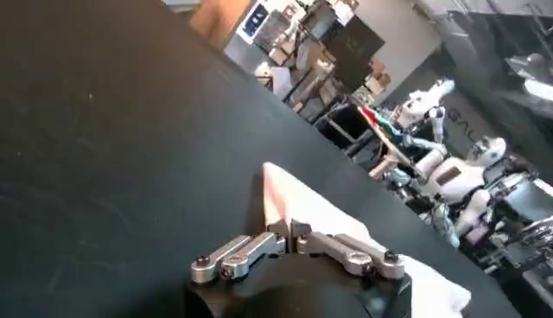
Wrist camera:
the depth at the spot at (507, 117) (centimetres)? 530.2 centimetres
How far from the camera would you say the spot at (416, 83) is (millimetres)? 5391 millimetres
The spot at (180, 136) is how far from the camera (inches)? 10.5 inches
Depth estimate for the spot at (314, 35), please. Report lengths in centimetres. 332.7 centimetres
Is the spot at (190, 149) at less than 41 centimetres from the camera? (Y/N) Y
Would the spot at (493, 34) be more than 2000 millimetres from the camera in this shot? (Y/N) Y
